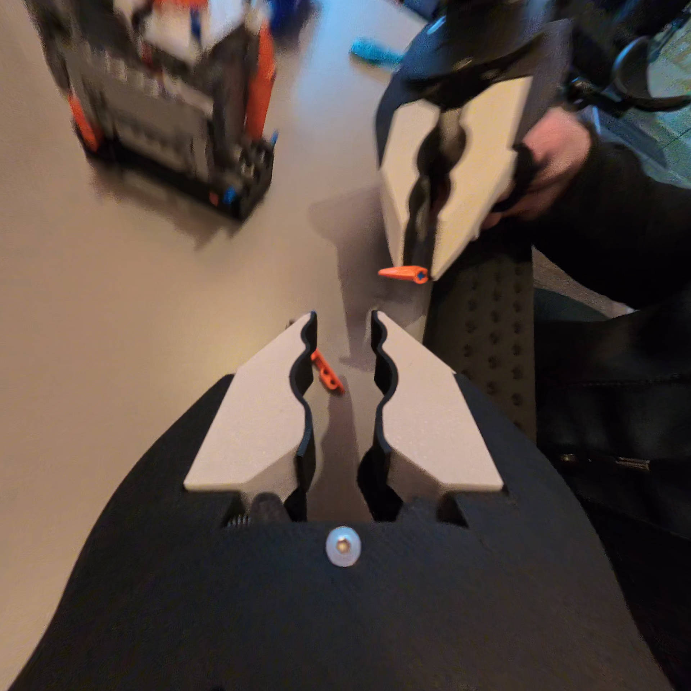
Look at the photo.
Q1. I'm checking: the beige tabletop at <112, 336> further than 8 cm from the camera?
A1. yes

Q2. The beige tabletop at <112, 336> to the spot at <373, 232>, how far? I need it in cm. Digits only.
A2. 20.7

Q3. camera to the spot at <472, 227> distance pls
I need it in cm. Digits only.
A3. 13.7

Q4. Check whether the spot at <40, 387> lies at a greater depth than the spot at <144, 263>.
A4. no

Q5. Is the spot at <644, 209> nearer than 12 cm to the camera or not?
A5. no

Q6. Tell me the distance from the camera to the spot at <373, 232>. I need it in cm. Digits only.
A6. 25.9

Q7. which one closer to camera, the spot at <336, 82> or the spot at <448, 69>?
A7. spot at <448, 69>

